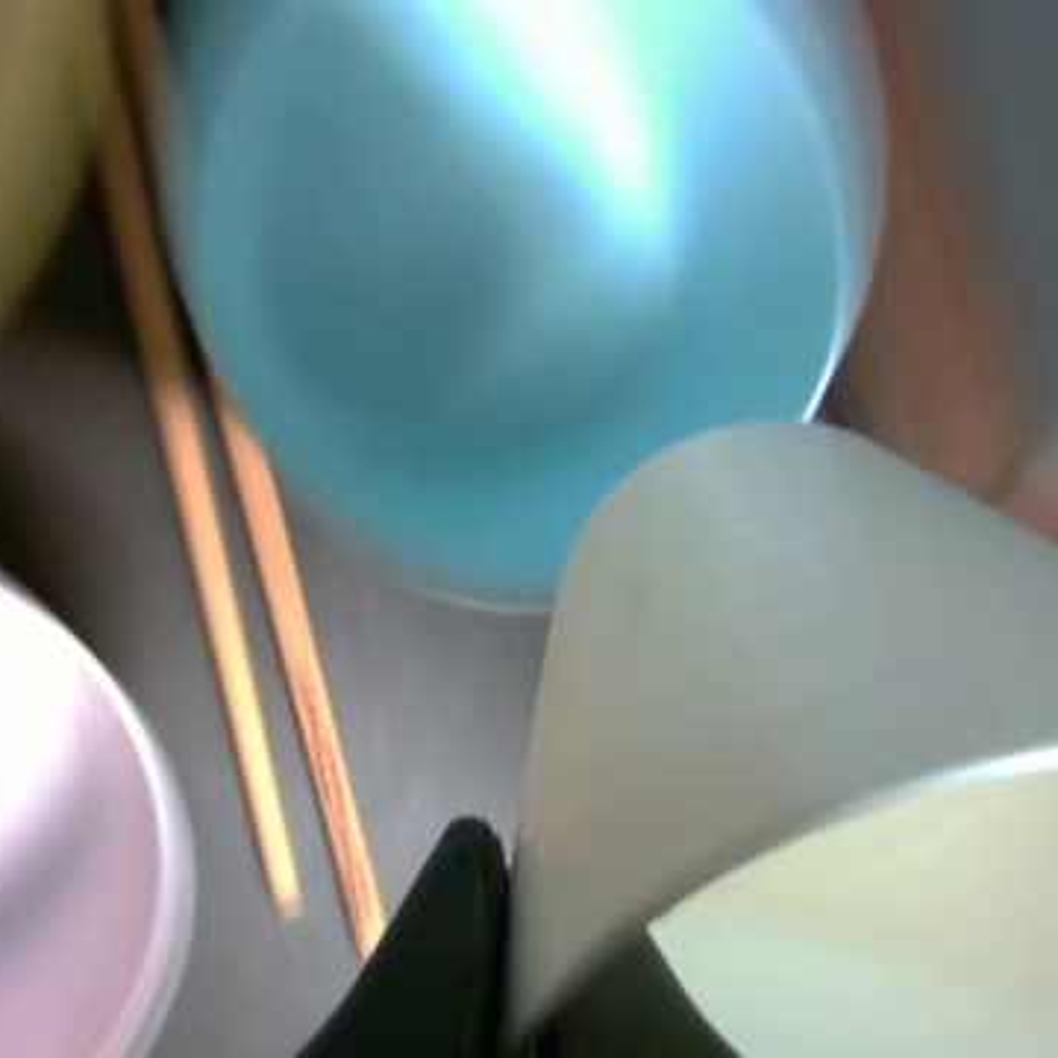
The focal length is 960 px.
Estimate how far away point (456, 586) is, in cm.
20.8
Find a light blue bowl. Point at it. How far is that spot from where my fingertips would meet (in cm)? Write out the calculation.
Where the fingertips would meet: at (495, 869), depth: about 9.5 cm
Light blue bowl: at (527, 204), depth: about 19.7 cm
Forward = object depth - fingertip depth = 19.7 - 9.5 = 10.2 cm
Right of the fingertips: about 0.6 cm
Down from the fingertips: about -10.1 cm
Distance = sqrt(forward^2 + right^2 + down^2) = sqrt(10.2^2 + 0.6^2 + (-10.1)^2) = 14.4 cm
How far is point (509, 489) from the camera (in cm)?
19.2
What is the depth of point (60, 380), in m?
0.17
